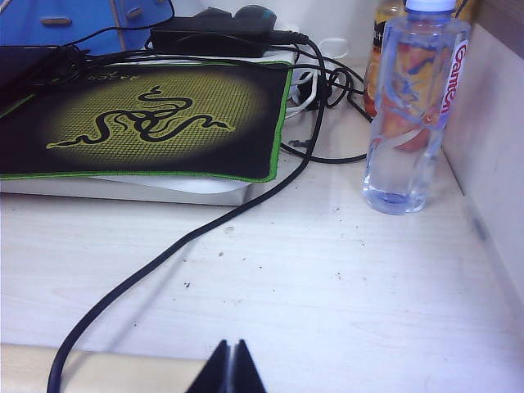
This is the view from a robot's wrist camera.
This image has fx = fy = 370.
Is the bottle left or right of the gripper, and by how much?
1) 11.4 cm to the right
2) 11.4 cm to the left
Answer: 1
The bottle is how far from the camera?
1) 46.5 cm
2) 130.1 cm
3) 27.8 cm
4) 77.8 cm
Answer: 3
